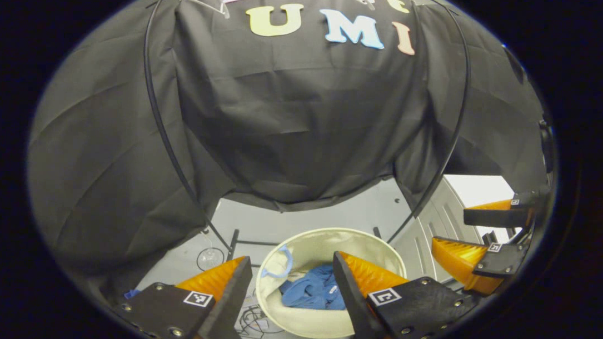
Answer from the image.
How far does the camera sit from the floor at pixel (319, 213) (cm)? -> Estimated at 138.4 centimetres.
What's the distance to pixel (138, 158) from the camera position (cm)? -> Roughly 68.0 centimetres from the viewpoint.
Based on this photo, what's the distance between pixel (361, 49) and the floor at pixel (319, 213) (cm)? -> Around 130.7 centimetres, point to point.
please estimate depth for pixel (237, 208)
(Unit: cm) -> Pixel (237, 208) sits about 141.9 centimetres away.
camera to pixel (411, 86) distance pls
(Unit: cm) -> Close to 85.4 centimetres.
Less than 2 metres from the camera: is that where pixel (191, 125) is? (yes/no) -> yes
